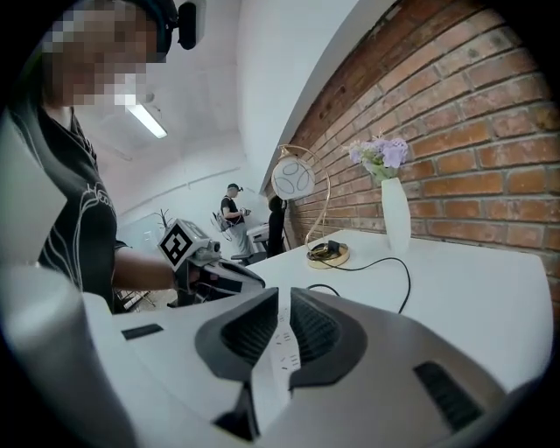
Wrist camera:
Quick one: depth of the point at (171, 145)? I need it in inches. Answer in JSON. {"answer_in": 92.5}
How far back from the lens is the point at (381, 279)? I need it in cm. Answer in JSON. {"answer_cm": 24.9}
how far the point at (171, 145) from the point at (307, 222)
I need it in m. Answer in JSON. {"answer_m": 3.606}
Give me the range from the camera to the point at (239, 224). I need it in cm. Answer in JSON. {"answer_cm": 231.5}
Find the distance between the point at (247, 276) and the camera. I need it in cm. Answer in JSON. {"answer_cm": 21.4}
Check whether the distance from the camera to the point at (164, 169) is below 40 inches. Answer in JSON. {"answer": false}
